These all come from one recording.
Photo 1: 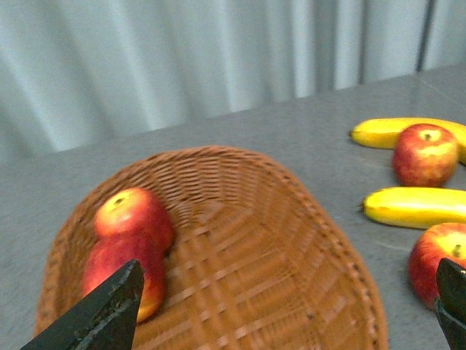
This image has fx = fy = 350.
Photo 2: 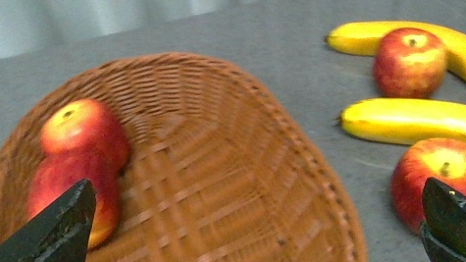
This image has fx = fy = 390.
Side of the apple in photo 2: right.
